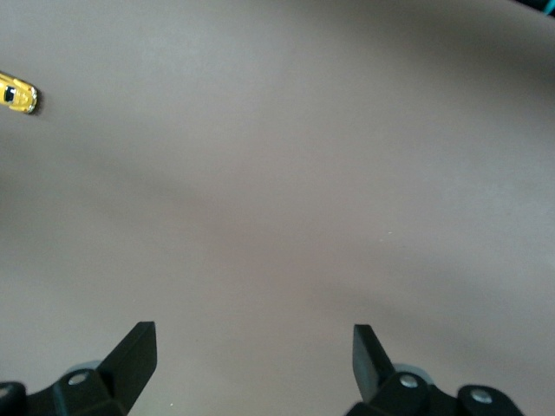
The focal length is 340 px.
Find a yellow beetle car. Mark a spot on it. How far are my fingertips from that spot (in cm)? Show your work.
Where the fingertips would meet: at (257, 331), depth ≈ 16.4 cm
Yellow beetle car: at (20, 95), depth ≈ 52.2 cm
Ahead = object depth − fingertip depth = 52.2 − 16.4 = 35.8 cm
Right of the fingertips ≈ -39.6 cm
Down from the fingertips ≈ -23.8 cm
Distance = √(ahead² + right² + down²) = √(35.8² + (-39.6)² + (-23.8)²) = 58.4 cm
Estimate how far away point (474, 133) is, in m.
0.460
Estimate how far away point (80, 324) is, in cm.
59.7
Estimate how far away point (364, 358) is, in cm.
12.7
